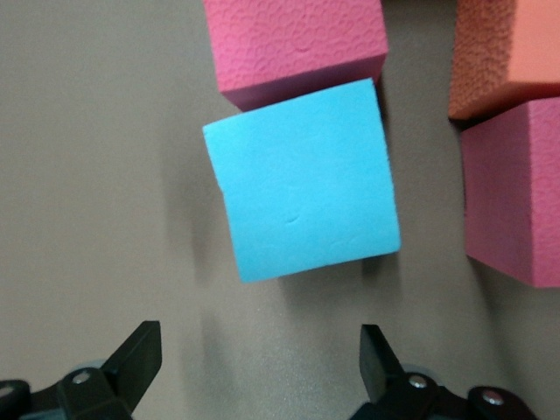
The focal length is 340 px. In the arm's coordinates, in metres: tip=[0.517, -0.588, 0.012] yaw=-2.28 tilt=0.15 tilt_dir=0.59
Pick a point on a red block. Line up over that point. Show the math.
Red block: at (297, 44)
Where the gripper would land: (269, 325)
Error right in the picture ~ 0.025 m
Error up in the picture ~ 0.121 m
Picture right, in the arm's axes = (cos(yaw), sin(yaw)) = (cos(-2.28), sin(-2.28)) = (-0.651, -0.759)
Picture up, in the arm's axes = (-sin(yaw), cos(yaw)) = (0.759, -0.651)
Move = error right * picture right + error up * picture up = 0.025 * (-0.651, -0.759) + 0.121 * (0.759, -0.651) = (0.076, -0.098) m
New position = tip + move = (0.517, -0.588) + (0.076, -0.098) = (0.593, -0.686) m
Distance to move = sqrt(0.076**2 + (-0.098)**2) = 0.124 m
Lined up before moving (within 0.02 m)? 0.124 >= 0.02, so no
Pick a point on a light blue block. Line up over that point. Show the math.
Light blue block: at (307, 179)
Where the gripper would land: (269, 325)
Error right in the picture ~ 0.026 m
Error up in the picture ~ 0.075 m
Picture right, in the arm's axes = (cos(yaw), sin(yaw)) = (cos(-2.28), sin(-2.28)) = (-0.651, -0.759)
Picture up, in the arm's axes = (-sin(yaw), cos(yaw)) = (0.759, -0.651)
Move = error right * picture right + error up * picture up = 0.026 * (-0.651, -0.759) + 0.075 * (0.759, -0.651) = (0.040, -0.069) m
New position = tip + move = (0.517, -0.588) + (0.040, -0.069) = (0.557, -0.657) m
Distance to move = sqrt(0.040**2 + (-0.069)**2) = 0.080 m
Lined up before moving (within 0.02 m)? 0.080 >= 0.02, so no
